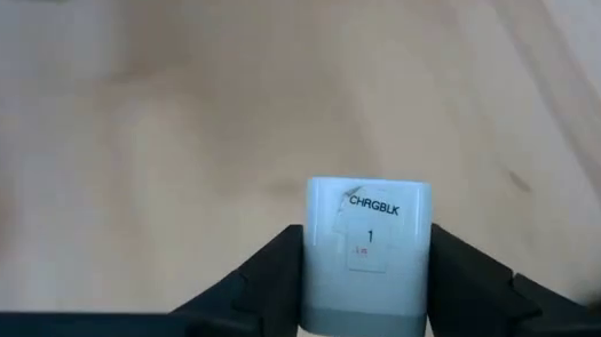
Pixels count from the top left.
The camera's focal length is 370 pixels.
Is the white charger block at (366, 256) nearer to the camera than the spot at pixel (167, 21), or the other way round?
The white charger block at (366, 256), by the look of it.
Give the depth of the spot at pixel (247, 67) relative to the camera.
Looks like 23.2 cm.
Give me the depth of the spot at pixel (409, 25).
Around 21.5 cm.
I need to know if the spot at pixel (48, 56) is closer than 60 cm to the camera. Yes or no?
yes
i need the depth for the spot at pixel (460, 125)
Close to 19.5 cm.
What's the range from the camera to the spot at pixel (229, 287)?
It's roughly 6.8 cm from the lens.
Could you estimate how far the spot at pixel (444, 299) is from the camera?
8.5 cm, roughly.
Find the real distance, not the image one, between the spot at pixel (460, 125) and the white charger block at (366, 256).
Looks like 13.8 cm.
